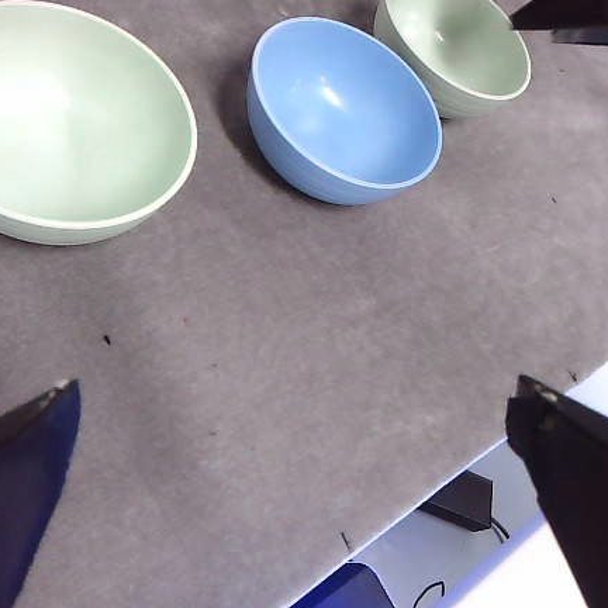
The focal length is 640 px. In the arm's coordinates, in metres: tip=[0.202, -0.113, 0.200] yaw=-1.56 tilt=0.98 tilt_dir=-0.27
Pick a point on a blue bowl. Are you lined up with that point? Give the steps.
Blue bowl: pixel (344, 110)
Where the gripper would land if lowered straight down: (132, 551)
Gap right in the image: about 0.110 m
Gap up in the image: about 0.301 m
Image right, in the arm's axes = (cos(yaw), sin(yaw)) = (cos(-1.56), sin(-1.56)) = (0.011, -1.000)
Image up, in the arm's axes = (-sin(yaw), cos(yaw)) = (1.000, 0.011)
Move = gap right * image right + gap up * image up = 0.110 * (0.011, -1.000) + 0.301 * (1.000, 0.011) = (0.302, -0.107) m
Goal = tip + move = (0.202, -0.113) + (0.302, -0.107) = (0.504, -0.220) m
Distance to move = sqrt(0.302^2 + (-0.107)^2) = 0.320 m
Lined up (within 0.02 m)? 0.320 >= 0.02, so no
